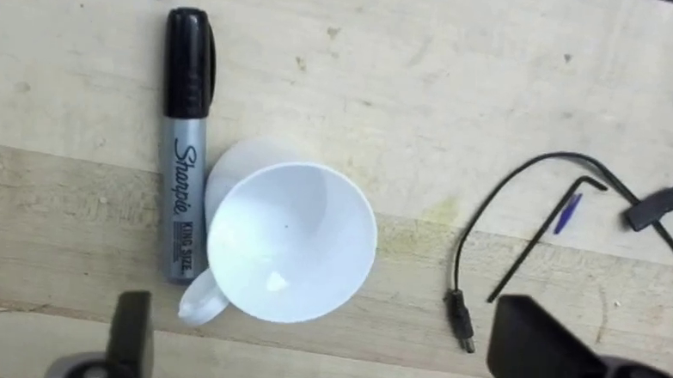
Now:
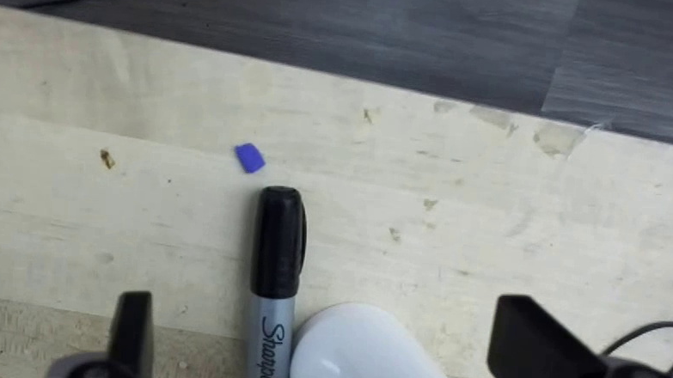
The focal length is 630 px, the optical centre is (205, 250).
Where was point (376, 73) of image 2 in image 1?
hidden
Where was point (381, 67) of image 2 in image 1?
hidden
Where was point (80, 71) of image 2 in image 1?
out of view
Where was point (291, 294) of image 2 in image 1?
[202, 115]
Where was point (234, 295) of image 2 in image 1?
[150, 128]
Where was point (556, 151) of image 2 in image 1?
out of view
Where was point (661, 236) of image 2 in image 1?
[548, 66]
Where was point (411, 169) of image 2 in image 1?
out of view
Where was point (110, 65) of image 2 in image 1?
out of view
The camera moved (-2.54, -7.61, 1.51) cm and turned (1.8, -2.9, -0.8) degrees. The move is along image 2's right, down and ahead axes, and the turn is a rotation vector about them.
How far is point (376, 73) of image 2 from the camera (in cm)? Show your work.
In image 1: hidden, so can't triangulate
Depth ≈ 115.4 cm
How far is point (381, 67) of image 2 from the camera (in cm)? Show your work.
In image 1: hidden, so can't triangulate
Depth ≈ 115.1 cm
